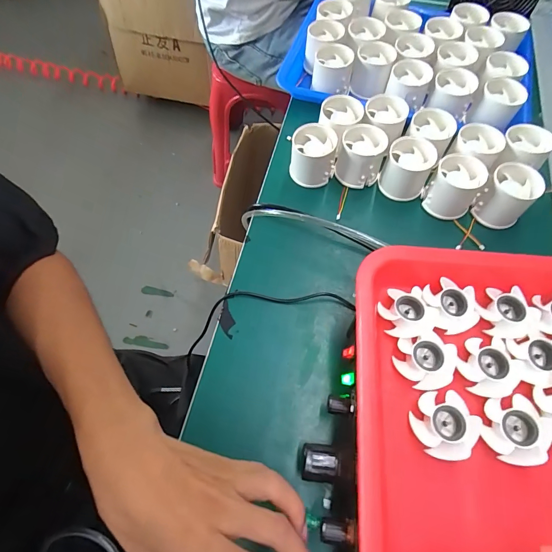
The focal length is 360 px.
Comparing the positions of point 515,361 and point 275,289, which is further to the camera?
point 275,289

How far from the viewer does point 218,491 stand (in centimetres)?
23.8

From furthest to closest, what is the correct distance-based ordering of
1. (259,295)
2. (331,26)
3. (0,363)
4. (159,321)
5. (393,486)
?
(159,321)
(331,26)
(259,295)
(0,363)
(393,486)

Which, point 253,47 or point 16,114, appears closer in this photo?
point 253,47

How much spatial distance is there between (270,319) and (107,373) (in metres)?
0.16

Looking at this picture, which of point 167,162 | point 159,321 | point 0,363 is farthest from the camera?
point 167,162

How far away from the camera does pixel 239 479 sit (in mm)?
249

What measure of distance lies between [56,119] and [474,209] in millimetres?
1820

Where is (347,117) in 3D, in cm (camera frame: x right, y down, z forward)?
(9.2, -20.3, 45.4)

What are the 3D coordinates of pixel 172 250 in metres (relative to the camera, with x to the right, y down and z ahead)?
(-0.371, -0.093, 1.279)

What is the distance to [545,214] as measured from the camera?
1.327 feet

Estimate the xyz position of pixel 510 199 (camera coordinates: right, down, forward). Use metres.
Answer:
(0.248, -0.081, 0.376)

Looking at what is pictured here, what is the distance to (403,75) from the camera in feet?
1.56

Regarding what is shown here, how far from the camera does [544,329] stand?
11.08 inches

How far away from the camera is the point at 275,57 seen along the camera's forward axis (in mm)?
847

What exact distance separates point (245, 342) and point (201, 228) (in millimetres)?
1015

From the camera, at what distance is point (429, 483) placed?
0.25m

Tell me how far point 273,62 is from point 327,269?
687 millimetres

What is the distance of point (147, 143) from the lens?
158.9 centimetres

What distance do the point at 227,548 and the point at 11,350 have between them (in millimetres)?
220

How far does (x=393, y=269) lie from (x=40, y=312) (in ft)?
1.00

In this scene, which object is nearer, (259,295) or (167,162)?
(259,295)

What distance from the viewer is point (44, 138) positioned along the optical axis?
5.214ft
